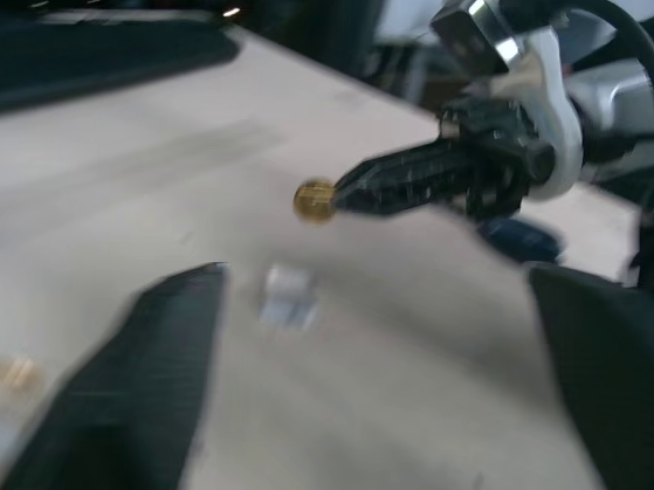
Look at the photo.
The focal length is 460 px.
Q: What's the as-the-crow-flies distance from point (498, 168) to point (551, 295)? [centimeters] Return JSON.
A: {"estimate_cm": 16.4}
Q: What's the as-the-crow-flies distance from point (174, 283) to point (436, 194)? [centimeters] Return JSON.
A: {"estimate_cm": 18.4}
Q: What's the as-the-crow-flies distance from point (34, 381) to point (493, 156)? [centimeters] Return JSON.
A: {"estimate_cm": 23.7}
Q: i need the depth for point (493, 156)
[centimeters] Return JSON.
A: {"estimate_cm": 23.8}
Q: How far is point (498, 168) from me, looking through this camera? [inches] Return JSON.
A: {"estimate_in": 9.6}
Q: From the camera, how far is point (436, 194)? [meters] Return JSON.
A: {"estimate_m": 0.244}
